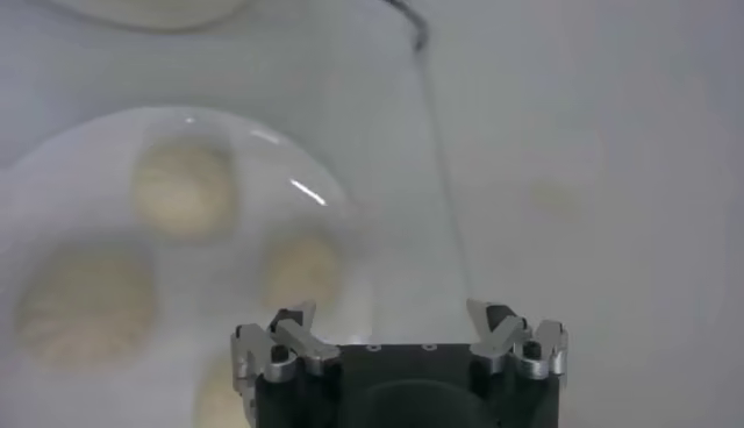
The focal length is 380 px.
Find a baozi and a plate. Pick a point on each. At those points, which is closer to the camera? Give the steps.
Baozi: at (184, 186), depth ≈ 33.3 cm
Plate: at (69, 151), depth ≈ 28.5 cm
Depths: 28.5 < 33.3
Closer: plate
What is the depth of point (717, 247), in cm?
29.7
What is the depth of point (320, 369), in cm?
14.6
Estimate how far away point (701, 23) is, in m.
0.29
